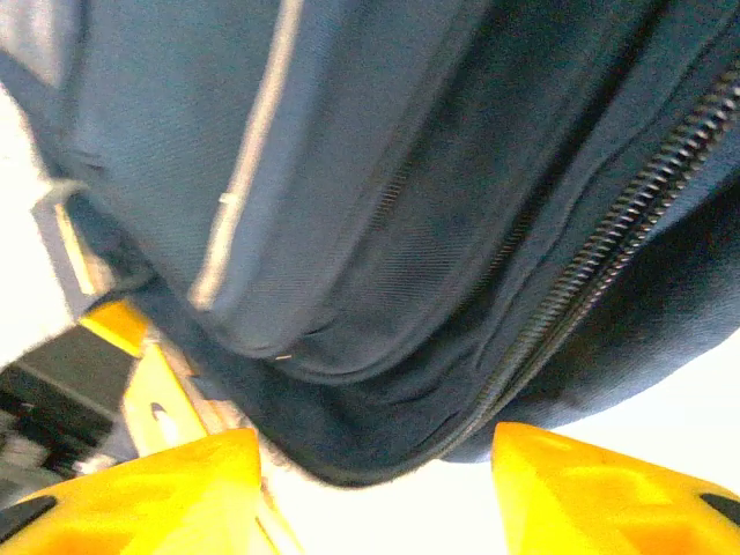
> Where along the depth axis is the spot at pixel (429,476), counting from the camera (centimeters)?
24.5
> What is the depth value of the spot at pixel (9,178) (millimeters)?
540
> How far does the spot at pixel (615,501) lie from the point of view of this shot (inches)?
2.7
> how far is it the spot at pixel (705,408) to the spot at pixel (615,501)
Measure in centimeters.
11.6
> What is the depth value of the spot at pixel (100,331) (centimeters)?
22.1
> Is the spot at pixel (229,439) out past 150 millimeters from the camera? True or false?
false
